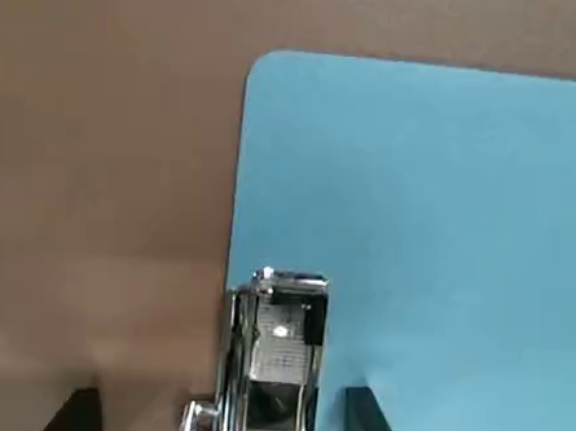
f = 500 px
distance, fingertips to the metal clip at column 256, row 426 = 1.7 cm
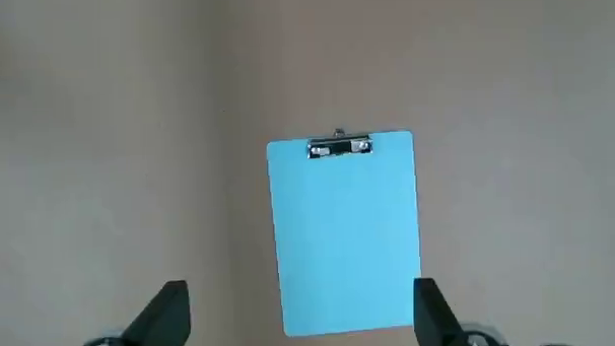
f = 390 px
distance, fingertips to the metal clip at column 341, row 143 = 44.3 cm
